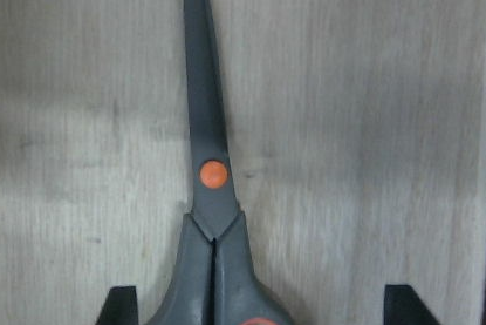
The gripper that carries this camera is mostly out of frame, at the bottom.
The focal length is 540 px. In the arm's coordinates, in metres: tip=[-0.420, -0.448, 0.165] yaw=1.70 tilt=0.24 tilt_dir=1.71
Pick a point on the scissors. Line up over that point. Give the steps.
Scissors: at (214, 299)
Where the gripper would land: (224, 260)
Gap right in the image ~ -0.003 m
Gap up in the image ~ -0.016 m
Image right, in the arm's axes = (cos(yaw), sin(yaw)) = (cos(1.70), sin(1.70)) = (-0.129, 0.992)
Image up, in the arm's axes = (-sin(yaw), cos(yaw)) = (-0.992, -0.129)
Move = gap right * image right + gap up * image up = -0.003 * (-0.129, 0.992) + (-0.016) * (-0.992, -0.129) = (0.016, -0.001) m
Goal = tip + move = (-0.420, -0.448) + (0.016, -0.001) = (-0.404, -0.449) m
Distance to move = sqrt(0.016**2 + (-0.001)**2) = 0.016 m
Lined up already (within 0.02 m)? 0.016 < 0.02, so yes
